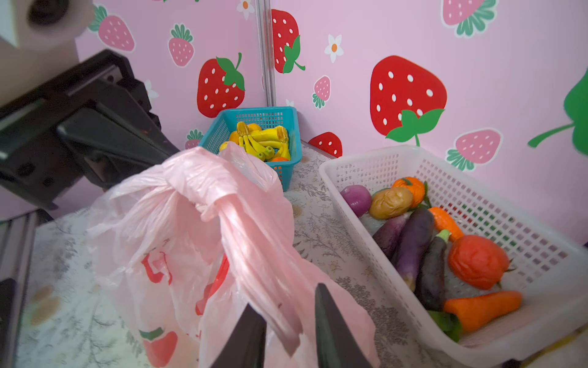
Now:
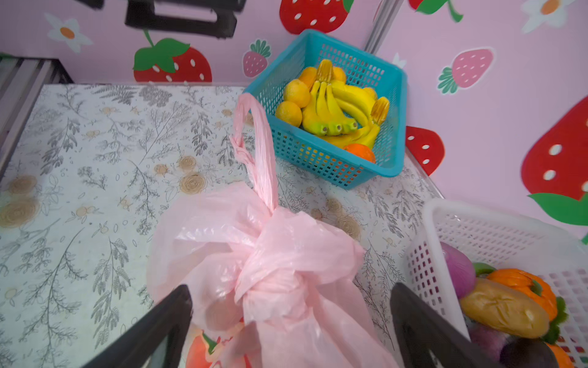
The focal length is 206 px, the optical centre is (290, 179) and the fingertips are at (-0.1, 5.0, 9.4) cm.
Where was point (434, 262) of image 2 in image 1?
[334, 196]
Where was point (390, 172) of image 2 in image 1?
[294, 161]
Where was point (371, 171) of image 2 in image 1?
[286, 165]
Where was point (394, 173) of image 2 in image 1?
[297, 160]
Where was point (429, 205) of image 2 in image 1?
[321, 166]
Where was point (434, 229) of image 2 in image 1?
[327, 176]
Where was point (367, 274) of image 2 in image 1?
[314, 230]
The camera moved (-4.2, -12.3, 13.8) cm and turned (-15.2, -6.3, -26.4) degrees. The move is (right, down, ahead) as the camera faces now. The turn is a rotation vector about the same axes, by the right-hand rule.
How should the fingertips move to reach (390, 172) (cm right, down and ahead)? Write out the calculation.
Same point in image 1: (294, 161)
Lens distortion: small
Without the rotation = (294, 161) rotated by (15.2, 6.3, 26.4) degrees = (338, 114)
Disparity in y = 114 − 172 = -58 px
Pixels from centre = 114 − 179 = -65 px
Depth = (focal length × move down − pixels from centre × move ahead) / disparity = (206 × (-12.3) − (-65) × 13.8) / (-58) = (-2533.8 − (-897)) / (-58) = -1636.8 / (-58) = 28.2 cm
Right of the camera ≈ 13.7 cm
Down from the camera ≈ -0.8 cm
From the fingertips = (right, down, depth) − fingertips = (13.7, -0.8, 28.2) − (-0.1, 5.0, 9.4) = (13.8, -5.8, 18.8) cm
Between the fingers? no
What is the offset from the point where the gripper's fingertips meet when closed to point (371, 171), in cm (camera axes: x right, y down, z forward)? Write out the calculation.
Same point in image 1: (286, 165)
Lens distortion: small
Without the rotation = (286, 165) rotated by (15.2, 6.3, 26.4) degrees = (328, 114)
Disparity in y = 114 − 171 = -57 px
Pixels from centre = 114 − 179 = -65 px
Depth = (focal length × move down − pixels from centre × move ahead) / disparity = (206 × (-12.3) − (-65) × 13.8) / (-57) = (-2533.8 − (-897)) / (-57) = -1636.8 / (-57) = 28.7 cm
Right of the camera = (x − centre x) × depth / focal length = (371 − 290) × 28.7 / 206 = 11.3 cm
Down from the camera = (y − centre y) × depth / focal length = (171 − 179) × 28.7 / 206 = -1.1 cm
From the fingertips = (right, down, depth) − fingertips = (11.3, -1.1, 28.7) − (-0.1, 5.0, 9.4) = (11.4, -6.1, 19.3) cm
Between the fingers? no
